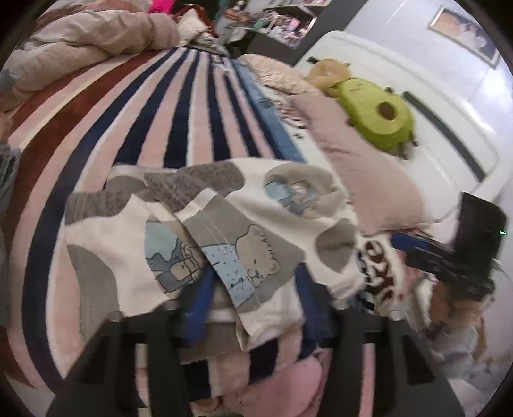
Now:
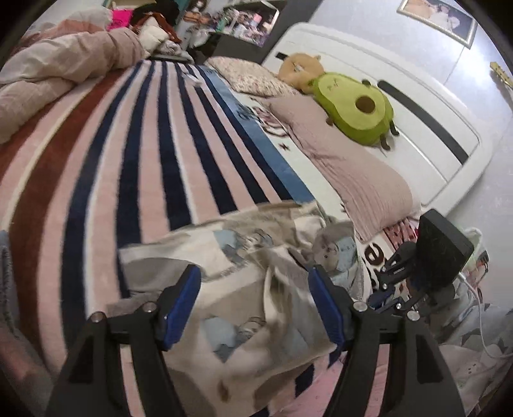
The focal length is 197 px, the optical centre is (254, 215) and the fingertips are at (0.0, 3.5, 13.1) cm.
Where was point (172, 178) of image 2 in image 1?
[178, 135]
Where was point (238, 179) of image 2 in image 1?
[242, 147]
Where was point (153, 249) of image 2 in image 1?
[139, 171]
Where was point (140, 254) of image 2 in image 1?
[127, 173]
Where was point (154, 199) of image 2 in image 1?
[157, 146]
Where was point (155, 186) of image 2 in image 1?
[161, 137]
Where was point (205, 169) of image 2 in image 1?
[213, 134]
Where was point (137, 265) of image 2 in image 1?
[121, 178]
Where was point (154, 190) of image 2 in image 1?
[159, 140]
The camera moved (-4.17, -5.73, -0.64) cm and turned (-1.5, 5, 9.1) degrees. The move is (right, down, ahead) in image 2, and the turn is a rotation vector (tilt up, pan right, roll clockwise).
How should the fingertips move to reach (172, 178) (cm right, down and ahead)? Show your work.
Match in image 1: (178, 135)
Lens distortion: too large to triangulate
Depth ≈ 26.6 cm
Right of the camera ≈ -12.0 cm
Down from the camera ≈ -5.4 cm
Offset = (right, down, depth) - fingertips = (-12.0, -5.4, 26.6) - (0.0, 3.5, 13.1) = (-12.0, -8.9, 13.5) cm
Is that point where the fingertips would close? no
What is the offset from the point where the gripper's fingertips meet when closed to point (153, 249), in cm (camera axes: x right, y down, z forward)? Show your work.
Match in image 1: (139, 171)
Lens distortion: too large to triangulate
Depth ≈ 16.2 cm
Right of the camera ≈ -9.4 cm
Down from the camera ≈ 3.1 cm
Offset = (right, down, depth) - fingertips = (-9.4, 3.1, 16.2) - (0.0, 3.5, 13.1) = (-9.4, -0.4, 3.1) cm
Is that point where the fingertips would close? no
